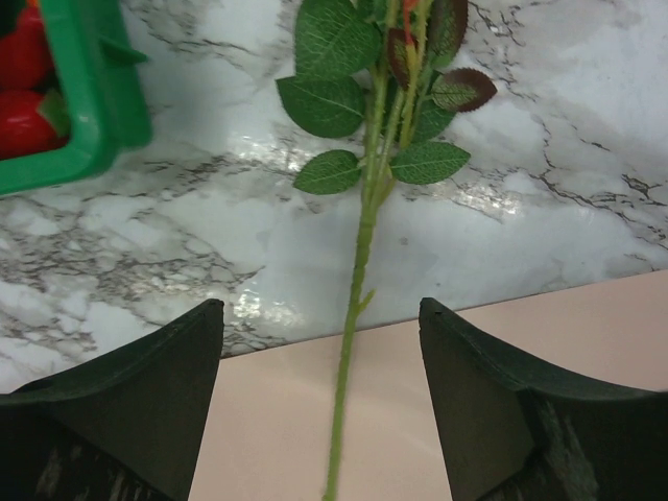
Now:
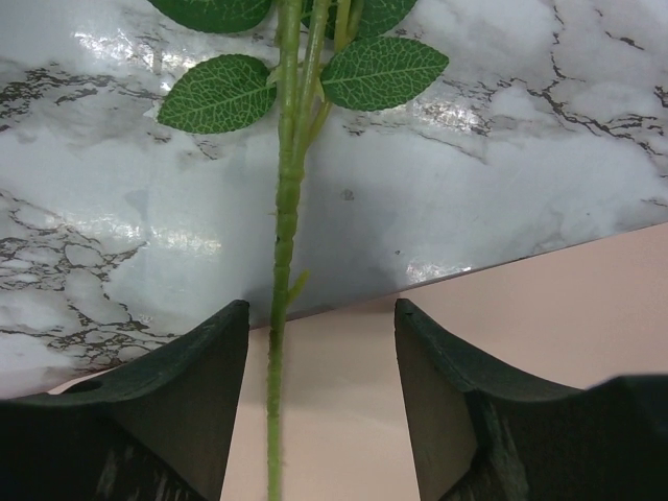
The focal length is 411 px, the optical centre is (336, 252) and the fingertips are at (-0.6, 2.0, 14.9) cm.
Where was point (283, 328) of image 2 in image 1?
[353, 333]
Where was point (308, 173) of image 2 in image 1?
[378, 224]
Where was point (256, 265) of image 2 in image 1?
[338, 286]
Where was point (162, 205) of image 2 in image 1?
[279, 241]
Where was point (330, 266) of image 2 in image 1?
[389, 291]
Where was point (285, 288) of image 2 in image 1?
[357, 302]
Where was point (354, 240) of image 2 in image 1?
[407, 274]
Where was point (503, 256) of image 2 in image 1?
[519, 292]
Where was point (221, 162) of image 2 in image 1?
[321, 215]
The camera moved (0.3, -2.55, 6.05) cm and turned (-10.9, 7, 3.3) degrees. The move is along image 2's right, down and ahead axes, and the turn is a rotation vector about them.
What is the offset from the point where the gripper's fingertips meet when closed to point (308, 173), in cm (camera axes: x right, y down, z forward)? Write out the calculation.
In image 1: (378, 224)
Lens distortion: small
With the camera's turn undone = (378, 224) rotated by (10.9, -7, -3.3) degrees = (324, 143)
Shift in y = 143 − 173 = -30 px
Pixels from centre = 143 − 252 = -109 px
Depth = (focal length × move down − pixels from centre × move ahead) ÷ shift = (411 × (-2.55) − (-109) × 6.05) ÷ (-30) = (-1048.05 − (-659.45)) ÷ (-30) = -388.6 ÷ (-30) = 13.0 cm
Right of the camera = (x − centre x) × depth ÷ focal length = (308 − 336) × 13.0 ÷ 411 = -0.9 cm
Down from the camera = (y − centre y) × depth ÷ focal length = (173 − 252) × 13.0 ÷ 411 = -2.5 cm
Offset = (right, down, depth) − fingertips = (-0.9, -2.5, 13.0) − (-0.6, 2.0, 14.9) = (-0.3, -4.5, -1.9) cm
Would closing now pinch that exact spot? no
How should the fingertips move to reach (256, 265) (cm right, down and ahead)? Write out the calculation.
In image 1: (338, 286)
Lens distortion: small
With the camera's turn undone = (338, 286) rotated by (10.9, -7, -3.3) degrees = (287, 209)
Shift in y = 209 − 265 = -56 px
Pixels from centre = 209 − 252 = -43 px
Depth = (focal length × move down − pixels from centre × move ahead) ÷ shift = (411 × (-2.55) − (-43) × 6.05) ÷ (-56) = (-1048.05 − (-260.15)) ÷ (-56) = -787.9 ÷ (-56) = 14.1 cm
Right of the camera = (x − centre x) × depth ÷ focal length = (256 − 336) × 14.1 ÷ 411 = -2.7 cm
Down from the camera = (y − centre y) × depth ÷ focal length = (265 − 252) × 14.1 ÷ 411 = 0.4 cm
Offset = (right, down, depth) − fingertips = (-2.7, 0.4, 14.1) − (-0.6, 2.0, 14.9) = (-2.1, -1.6, -0.8) cm
Would closing now pinch that exact spot? maybe
